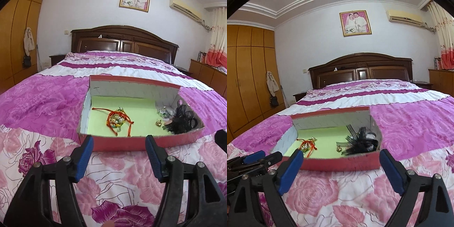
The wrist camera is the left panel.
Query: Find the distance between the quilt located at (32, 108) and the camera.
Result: 25.0 cm
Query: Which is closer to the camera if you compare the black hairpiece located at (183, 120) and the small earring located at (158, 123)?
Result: the black hairpiece
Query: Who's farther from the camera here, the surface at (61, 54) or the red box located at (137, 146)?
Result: the surface at (61, 54)
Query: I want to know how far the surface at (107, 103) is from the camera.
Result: 29.5 cm
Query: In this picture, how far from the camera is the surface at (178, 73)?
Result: 102.3 cm
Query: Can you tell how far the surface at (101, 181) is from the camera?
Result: 13.5 cm
